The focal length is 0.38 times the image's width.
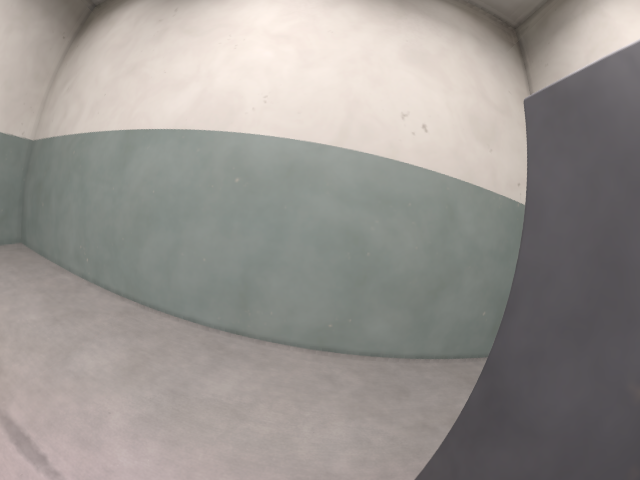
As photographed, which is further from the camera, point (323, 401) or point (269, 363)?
point (269, 363)

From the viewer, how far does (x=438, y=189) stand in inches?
47.85

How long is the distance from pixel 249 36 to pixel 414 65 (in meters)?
1.053

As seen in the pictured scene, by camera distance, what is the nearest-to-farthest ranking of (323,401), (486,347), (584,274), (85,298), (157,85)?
(584,274) → (323,401) → (85,298) → (157,85) → (486,347)

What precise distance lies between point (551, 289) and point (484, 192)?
1.441 meters

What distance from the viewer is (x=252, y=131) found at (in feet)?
3.846

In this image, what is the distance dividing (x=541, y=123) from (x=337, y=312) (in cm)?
123.3

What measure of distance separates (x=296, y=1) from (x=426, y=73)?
1.027 meters

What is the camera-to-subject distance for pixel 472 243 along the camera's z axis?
1.244 m

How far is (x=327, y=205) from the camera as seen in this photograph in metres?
1.209

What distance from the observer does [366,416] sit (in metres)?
0.765

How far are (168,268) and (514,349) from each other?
1491mm

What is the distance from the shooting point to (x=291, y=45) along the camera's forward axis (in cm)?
113.2

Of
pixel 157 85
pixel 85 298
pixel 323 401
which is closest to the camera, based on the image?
pixel 323 401

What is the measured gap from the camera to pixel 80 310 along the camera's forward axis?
0.855 metres

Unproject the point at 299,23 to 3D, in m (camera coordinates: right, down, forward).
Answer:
(-0.131, -1.383, 1.118)

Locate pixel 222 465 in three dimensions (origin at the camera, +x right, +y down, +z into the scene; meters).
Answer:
(-0.272, 0.628, 0.431)

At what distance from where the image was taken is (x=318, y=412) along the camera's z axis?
0.763 m

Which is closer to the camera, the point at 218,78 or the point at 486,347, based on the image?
the point at 218,78

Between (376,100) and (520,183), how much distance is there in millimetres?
1119

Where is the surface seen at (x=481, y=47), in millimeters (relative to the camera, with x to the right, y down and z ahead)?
(1231, -1467, 1144)

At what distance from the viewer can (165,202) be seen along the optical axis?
118.4 centimetres

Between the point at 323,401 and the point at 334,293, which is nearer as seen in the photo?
the point at 323,401
